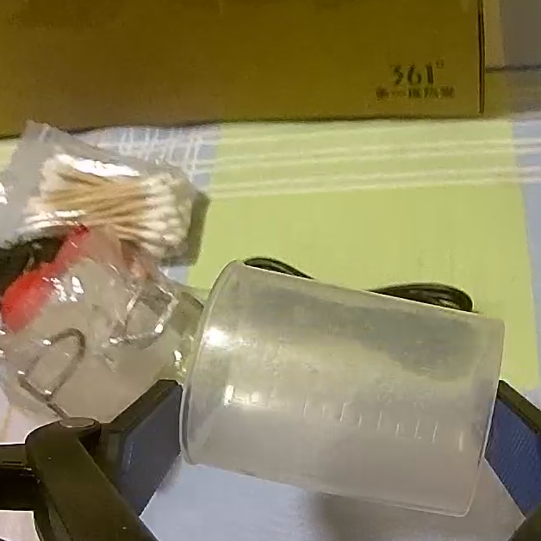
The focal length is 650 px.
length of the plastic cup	2.5 inches.
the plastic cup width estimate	1.7 inches.
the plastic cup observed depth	5.0 inches.
